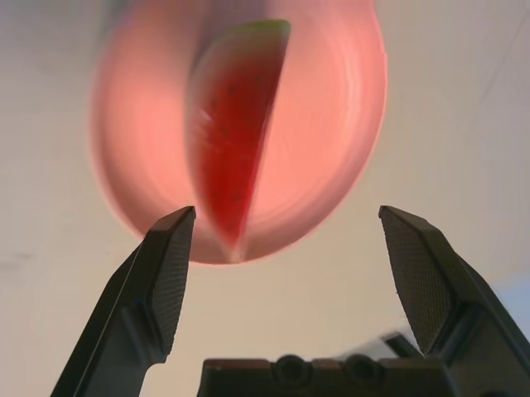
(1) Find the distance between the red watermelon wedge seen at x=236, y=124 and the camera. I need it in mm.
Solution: 210
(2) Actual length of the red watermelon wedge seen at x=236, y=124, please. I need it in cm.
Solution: 12.1
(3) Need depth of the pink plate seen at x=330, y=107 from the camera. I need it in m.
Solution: 0.236
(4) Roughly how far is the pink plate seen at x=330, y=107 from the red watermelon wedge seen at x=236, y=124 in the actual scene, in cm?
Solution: 7.4
